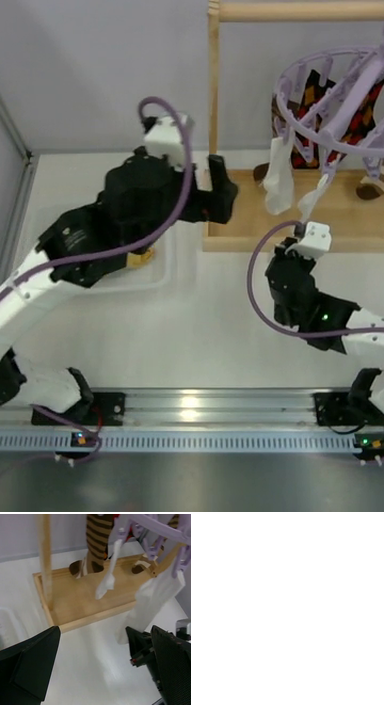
<question>need distance the spot at (24, 696) to the spot at (89, 567)
I need it in inches. Number only.</question>
<answer>19.8</answer>
<question>Please identify which of the spot at (24, 696) and the spot at (89, 567) is nearest the camera.</question>
<answer>spot at (24, 696)</answer>
<question>How far away does the spot at (158, 688) sit from the point where this was shot? I need it in inches. Number only.</question>
<answer>11.4</answer>
